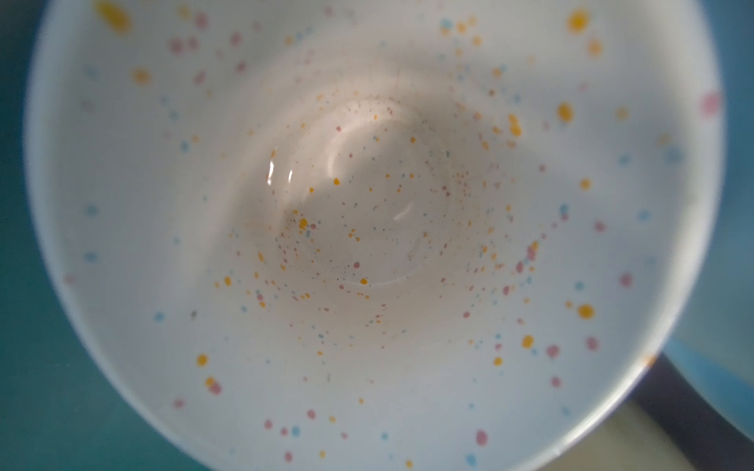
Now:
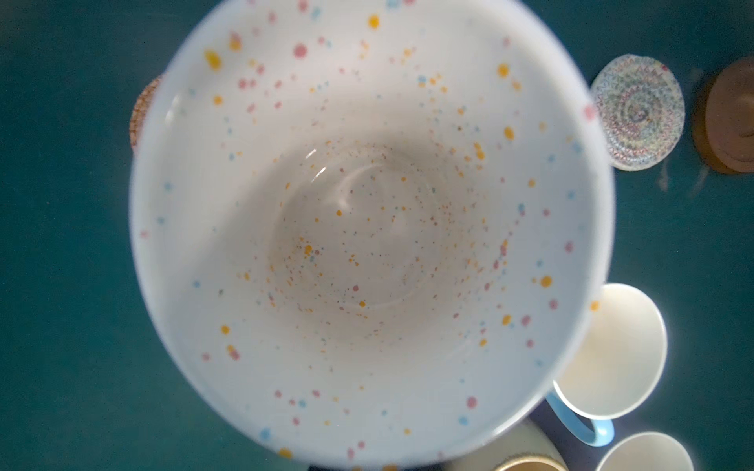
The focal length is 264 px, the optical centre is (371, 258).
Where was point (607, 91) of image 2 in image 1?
out of view
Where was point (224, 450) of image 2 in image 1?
[119, 448]
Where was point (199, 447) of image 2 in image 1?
[85, 447]
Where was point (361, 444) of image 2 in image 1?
moved
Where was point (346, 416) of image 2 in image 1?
moved
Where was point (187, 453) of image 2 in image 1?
[74, 455]
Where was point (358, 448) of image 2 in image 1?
moved
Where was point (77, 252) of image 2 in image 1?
out of view
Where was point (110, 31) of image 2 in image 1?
out of view
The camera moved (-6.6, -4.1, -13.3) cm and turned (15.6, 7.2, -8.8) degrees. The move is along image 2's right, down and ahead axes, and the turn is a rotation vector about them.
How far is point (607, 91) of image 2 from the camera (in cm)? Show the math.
In image 1: out of view, so can't triangulate
Estimated depth ≈ 25.5 cm
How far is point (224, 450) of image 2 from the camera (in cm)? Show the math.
In image 1: (119, 448)
Lens distortion: small, but non-square pixels can throw off triangulation
Estimated depth ≈ 25.0 cm
